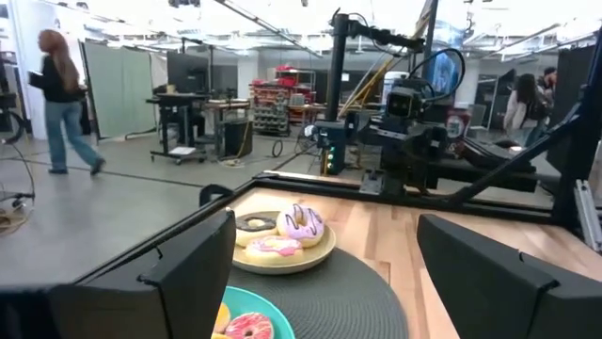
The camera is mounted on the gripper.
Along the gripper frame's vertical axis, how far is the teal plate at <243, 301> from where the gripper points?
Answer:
18.1cm down
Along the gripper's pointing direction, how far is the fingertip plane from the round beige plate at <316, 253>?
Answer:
25.4cm
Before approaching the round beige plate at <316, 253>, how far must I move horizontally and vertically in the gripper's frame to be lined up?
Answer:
0.6cm right, then 18.9cm down
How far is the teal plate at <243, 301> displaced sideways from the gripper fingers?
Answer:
7.4cm left
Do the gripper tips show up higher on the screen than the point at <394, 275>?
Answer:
yes
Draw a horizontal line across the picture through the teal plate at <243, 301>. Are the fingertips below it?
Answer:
no
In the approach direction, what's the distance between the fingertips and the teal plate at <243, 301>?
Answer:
15.6cm
